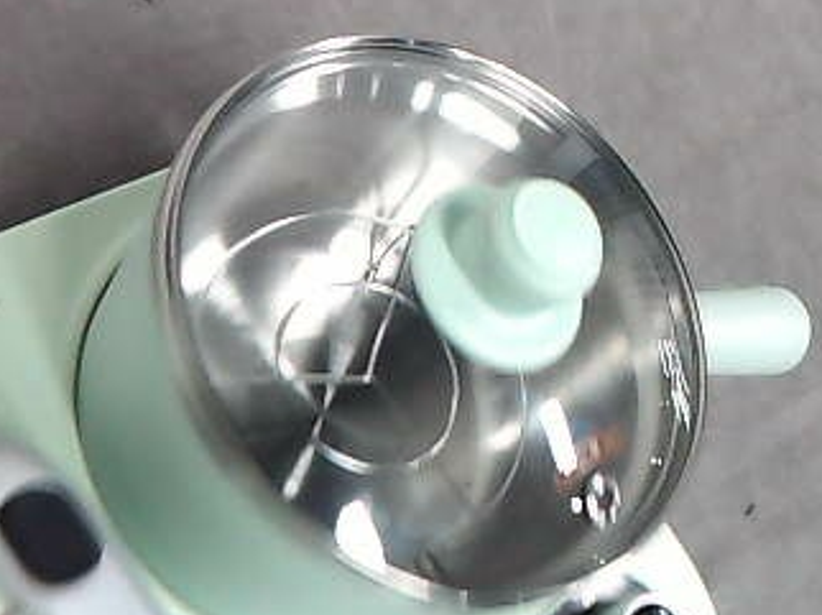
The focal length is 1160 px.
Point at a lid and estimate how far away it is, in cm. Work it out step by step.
Position in the image: (307, 330)
Edge pixels: (219, 104), (645, 530)
Size in pixels = sqrt((645 - 219)^2 + (530 - 104)^2) = 602 px
Actual size ≈ 15.4 cm
Depth = focal length * actual size / size in pixels = 1160 * 15.4 / 602 = 29.7 cm
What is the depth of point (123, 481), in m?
0.309
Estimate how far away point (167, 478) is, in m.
0.285
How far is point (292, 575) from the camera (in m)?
0.280
